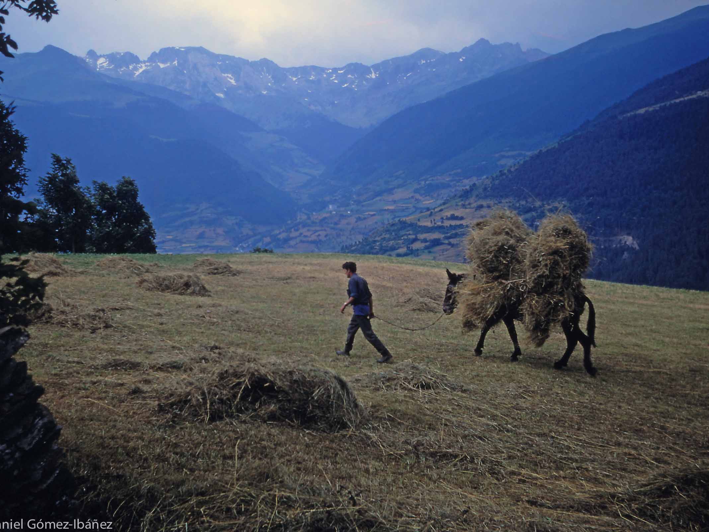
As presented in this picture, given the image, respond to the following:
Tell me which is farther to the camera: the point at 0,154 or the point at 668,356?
the point at 668,356

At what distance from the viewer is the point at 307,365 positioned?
23.8 ft

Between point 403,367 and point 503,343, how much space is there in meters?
6.39

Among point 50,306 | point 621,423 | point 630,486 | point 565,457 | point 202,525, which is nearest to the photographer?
point 202,525

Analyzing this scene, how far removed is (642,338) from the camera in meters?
16.0

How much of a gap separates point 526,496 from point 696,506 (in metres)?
1.58

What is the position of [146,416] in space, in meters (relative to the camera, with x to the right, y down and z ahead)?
(-2.50, 1.81, 5.70)

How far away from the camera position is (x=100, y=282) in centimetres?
1724

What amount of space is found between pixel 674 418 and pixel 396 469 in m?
5.60

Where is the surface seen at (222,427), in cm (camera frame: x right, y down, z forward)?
(-160, 196, 572)

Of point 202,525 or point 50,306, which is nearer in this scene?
point 202,525

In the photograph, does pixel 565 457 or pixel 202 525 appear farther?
pixel 565 457

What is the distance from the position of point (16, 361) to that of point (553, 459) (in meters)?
5.92

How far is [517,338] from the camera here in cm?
1235

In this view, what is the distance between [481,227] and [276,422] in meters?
8.29

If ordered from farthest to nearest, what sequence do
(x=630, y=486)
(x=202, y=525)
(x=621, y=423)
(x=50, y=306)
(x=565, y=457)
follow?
(x=50, y=306), (x=621, y=423), (x=565, y=457), (x=630, y=486), (x=202, y=525)

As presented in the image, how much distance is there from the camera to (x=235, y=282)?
2357cm

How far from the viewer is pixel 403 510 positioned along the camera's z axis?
433cm

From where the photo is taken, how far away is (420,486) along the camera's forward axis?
500 cm

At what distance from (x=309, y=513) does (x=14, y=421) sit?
97.6 inches

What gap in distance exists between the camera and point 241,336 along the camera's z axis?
12064mm

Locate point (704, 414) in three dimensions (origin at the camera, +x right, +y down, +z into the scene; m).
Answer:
(6.33, 2.69, 8.20)

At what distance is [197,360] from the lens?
8009 mm
